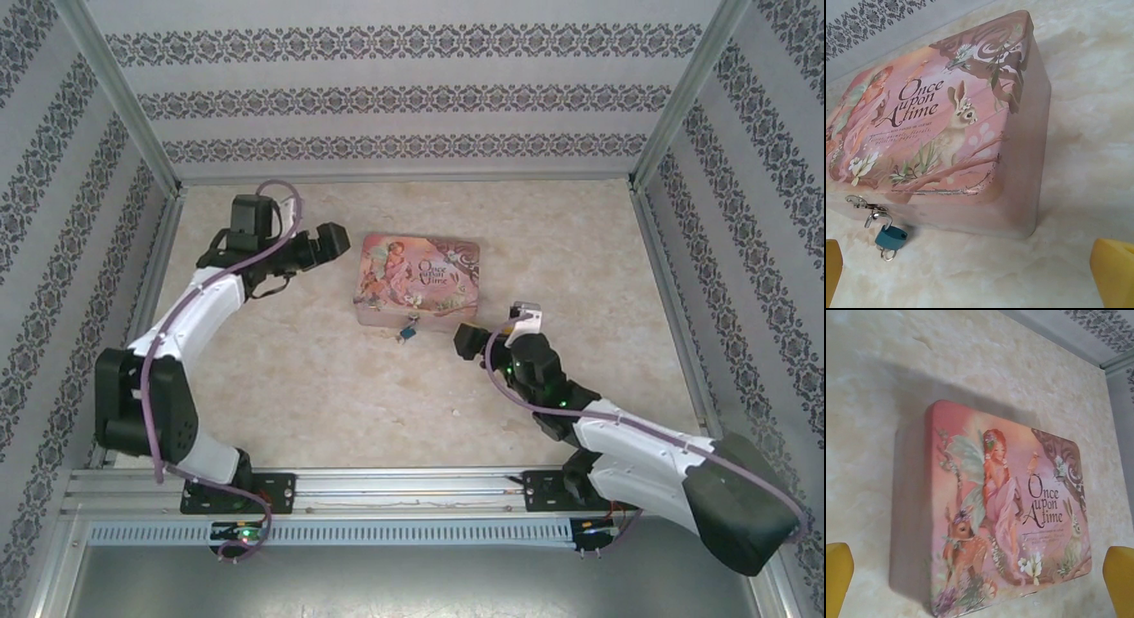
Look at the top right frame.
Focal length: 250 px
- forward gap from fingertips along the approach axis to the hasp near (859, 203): 10 centimetres
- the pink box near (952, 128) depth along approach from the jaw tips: 9 centimetres
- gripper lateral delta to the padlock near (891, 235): 7 centimetres left
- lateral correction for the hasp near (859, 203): left
